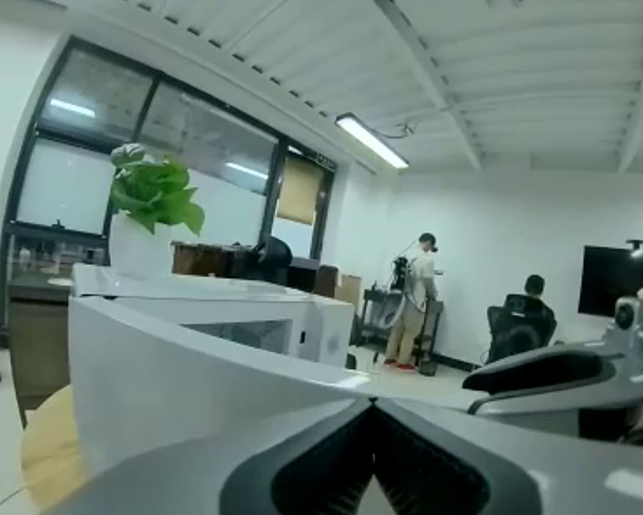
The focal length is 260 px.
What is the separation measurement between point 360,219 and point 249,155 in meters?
1.752

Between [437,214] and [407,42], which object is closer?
[407,42]

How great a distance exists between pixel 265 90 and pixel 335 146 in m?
1.203

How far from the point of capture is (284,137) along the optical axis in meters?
3.341

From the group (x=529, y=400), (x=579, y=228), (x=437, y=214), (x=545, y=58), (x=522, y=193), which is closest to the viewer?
(x=529, y=400)

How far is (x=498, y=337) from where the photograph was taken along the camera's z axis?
1759 millimetres

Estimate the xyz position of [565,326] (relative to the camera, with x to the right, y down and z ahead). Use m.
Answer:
(2.682, 0.761, 2.108)

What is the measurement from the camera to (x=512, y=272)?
2.629 m

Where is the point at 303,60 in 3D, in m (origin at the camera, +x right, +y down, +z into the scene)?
(-0.237, -1.862, 2.253)

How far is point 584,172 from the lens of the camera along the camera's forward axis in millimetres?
2149

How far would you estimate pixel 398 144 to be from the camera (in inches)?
133.54

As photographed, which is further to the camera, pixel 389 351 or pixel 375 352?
pixel 375 352

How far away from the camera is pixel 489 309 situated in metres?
1.821

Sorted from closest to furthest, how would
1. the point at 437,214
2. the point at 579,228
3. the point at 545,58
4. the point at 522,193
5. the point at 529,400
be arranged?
the point at 529,400 < the point at 545,58 < the point at 579,228 < the point at 522,193 < the point at 437,214

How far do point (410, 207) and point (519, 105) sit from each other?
2.021 metres

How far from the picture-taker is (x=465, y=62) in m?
1.741

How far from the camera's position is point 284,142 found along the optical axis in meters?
3.348

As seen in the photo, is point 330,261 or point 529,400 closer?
point 529,400

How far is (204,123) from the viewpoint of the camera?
2.700 metres

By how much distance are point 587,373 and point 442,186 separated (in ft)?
12.541

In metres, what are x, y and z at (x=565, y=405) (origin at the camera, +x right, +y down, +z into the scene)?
(0.109, 0.069, 0.079)

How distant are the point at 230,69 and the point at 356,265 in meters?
2.905

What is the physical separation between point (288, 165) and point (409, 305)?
7.654ft
